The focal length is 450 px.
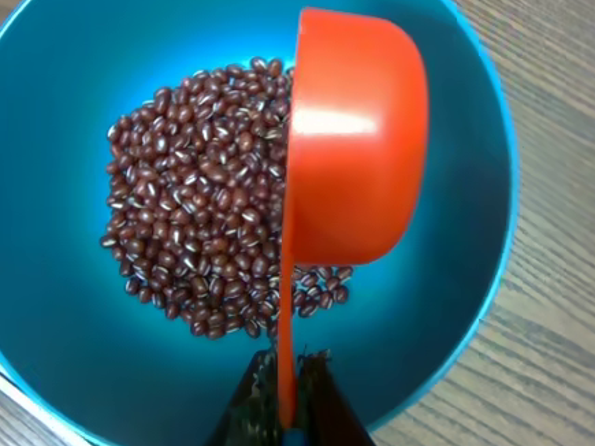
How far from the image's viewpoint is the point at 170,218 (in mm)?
179

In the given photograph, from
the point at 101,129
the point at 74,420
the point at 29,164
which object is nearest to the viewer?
the point at 74,420

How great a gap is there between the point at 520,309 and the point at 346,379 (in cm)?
11.7

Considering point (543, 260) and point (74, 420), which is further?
point (543, 260)

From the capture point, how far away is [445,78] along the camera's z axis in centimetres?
14.1

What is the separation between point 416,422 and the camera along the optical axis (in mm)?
214

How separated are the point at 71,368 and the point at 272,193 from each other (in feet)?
0.301

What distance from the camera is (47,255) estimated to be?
0.158m

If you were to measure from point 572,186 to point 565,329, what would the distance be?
70 millimetres

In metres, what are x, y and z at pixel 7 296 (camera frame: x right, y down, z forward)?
(-0.090, 0.023, 0.137)

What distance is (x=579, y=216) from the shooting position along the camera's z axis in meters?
0.219

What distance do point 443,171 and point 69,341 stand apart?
5.47 inches

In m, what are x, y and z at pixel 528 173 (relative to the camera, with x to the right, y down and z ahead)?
(0.117, -0.025, 0.223)

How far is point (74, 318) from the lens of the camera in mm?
156

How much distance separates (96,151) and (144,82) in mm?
35

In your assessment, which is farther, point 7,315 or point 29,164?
point 29,164

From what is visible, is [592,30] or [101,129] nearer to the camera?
[101,129]

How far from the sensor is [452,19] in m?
0.126

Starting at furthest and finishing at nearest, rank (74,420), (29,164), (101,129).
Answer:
(101,129)
(29,164)
(74,420)

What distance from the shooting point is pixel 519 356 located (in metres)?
0.214

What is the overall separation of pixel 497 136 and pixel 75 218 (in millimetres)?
153

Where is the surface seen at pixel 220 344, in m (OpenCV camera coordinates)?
(-0.030, 0.048, 0.178)

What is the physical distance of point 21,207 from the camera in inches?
6.00
